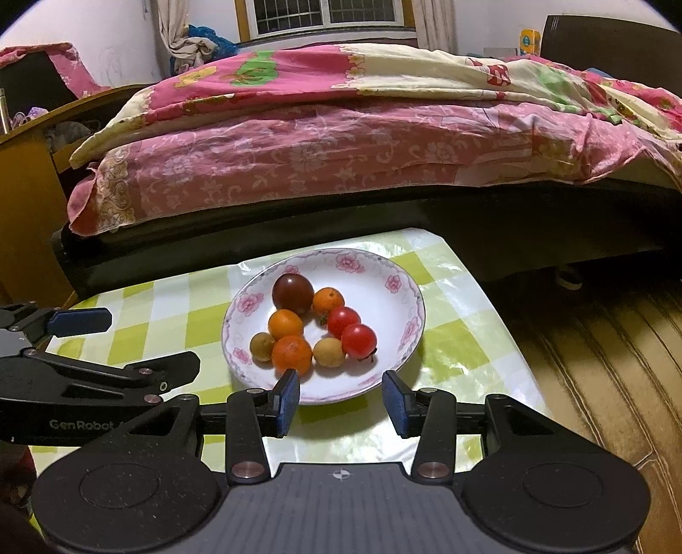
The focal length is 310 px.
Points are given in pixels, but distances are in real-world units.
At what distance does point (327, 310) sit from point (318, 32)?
288.4 cm

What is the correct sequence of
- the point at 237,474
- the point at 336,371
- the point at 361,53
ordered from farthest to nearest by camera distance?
the point at 361,53, the point at 336,371, the point at 237,474

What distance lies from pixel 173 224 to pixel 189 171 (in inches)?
3.17

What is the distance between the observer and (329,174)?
1.170 ft

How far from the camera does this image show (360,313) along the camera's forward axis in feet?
1.000

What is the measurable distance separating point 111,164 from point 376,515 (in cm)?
48.6

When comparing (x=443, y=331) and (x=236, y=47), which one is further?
(x=236, y=47)

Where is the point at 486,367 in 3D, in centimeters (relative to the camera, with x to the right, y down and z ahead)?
(12.3, 5.7, 24.9)

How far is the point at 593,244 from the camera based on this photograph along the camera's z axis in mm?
459

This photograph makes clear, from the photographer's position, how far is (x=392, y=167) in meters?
0.358

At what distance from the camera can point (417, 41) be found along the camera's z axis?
1959mm

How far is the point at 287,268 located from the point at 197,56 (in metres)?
2.649

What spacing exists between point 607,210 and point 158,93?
814mm

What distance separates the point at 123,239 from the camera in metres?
0.373

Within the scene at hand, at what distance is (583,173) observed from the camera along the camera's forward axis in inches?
13.99

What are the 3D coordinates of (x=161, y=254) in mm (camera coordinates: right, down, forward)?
(-246, -63, 372)

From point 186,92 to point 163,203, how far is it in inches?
7.62

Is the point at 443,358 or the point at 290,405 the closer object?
the point at 290,405

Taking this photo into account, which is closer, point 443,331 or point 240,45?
point 443,331

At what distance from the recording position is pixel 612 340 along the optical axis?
0.544 m

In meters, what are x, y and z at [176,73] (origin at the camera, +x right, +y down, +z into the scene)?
(-1.409, -1.912, 1.858)

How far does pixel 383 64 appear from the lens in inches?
13.57

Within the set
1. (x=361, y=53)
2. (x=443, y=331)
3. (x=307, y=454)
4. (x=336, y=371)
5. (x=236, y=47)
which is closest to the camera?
(x=307, y=454)
